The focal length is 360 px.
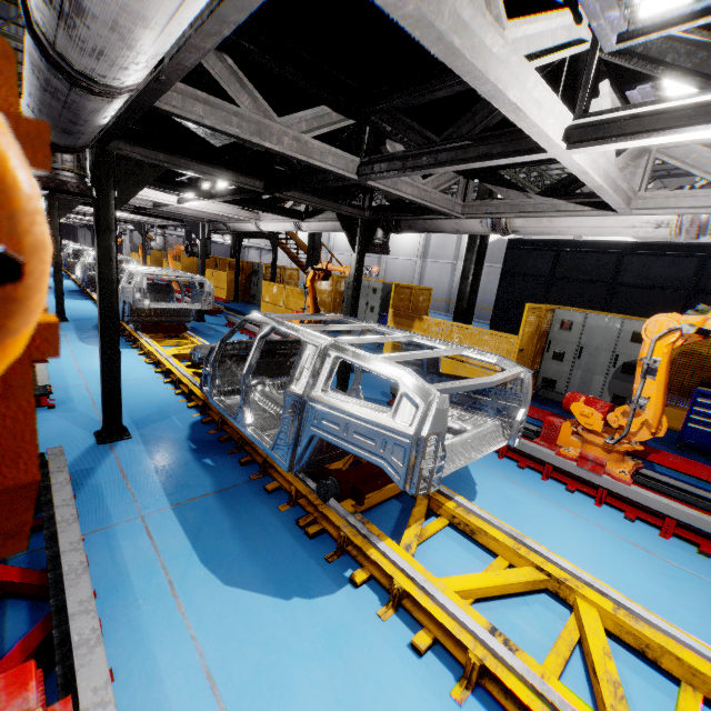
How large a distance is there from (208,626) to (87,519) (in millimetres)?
1665

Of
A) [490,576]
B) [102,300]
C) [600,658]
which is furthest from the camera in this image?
[102,300]

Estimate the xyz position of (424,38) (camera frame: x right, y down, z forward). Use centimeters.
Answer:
(27, -125, 140)

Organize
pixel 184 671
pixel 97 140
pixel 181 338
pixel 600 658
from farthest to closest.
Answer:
pixel 181 338 → pixel 97 140 → pixel 600 658 → pixel 184 671

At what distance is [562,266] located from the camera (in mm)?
13180

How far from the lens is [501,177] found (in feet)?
15.1

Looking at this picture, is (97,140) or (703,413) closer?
(97,140)

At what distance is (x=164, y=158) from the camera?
424cm

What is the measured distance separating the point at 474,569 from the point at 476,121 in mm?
3787

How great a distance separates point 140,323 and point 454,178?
834 cm

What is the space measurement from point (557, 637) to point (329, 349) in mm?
2818

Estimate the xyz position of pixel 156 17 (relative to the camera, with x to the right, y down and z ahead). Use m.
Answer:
(-0.69, -1.17, 1.22)

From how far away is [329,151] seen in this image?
3.42 m

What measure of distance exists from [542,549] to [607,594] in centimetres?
52

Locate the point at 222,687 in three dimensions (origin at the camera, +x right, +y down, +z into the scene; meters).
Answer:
(-0.79, 1.96, 2.10)

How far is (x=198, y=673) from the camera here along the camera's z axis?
2.15m

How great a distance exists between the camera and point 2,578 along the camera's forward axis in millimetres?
2406

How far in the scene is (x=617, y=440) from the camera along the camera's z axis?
168 inches

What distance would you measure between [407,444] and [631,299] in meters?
13.1

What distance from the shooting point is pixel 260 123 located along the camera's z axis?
116 inches

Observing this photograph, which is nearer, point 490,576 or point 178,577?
point 178,577

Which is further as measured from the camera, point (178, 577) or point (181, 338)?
point (181, 338)

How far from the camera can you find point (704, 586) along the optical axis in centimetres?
338
